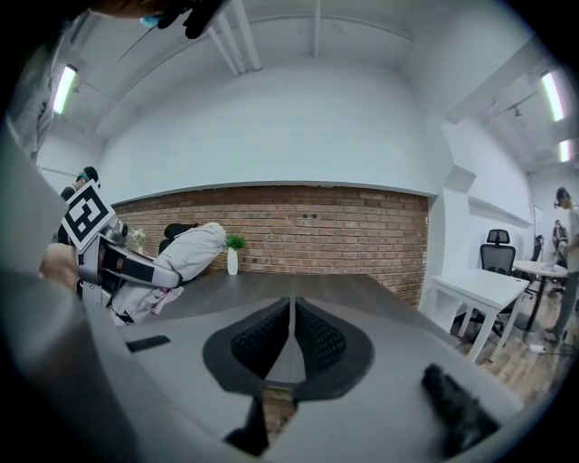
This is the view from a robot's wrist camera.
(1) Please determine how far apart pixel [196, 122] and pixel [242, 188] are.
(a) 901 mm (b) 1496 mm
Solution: (a)
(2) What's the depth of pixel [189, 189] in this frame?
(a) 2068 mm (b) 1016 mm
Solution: (b)
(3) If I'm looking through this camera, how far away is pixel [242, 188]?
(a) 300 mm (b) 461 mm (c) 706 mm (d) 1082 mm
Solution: (d)
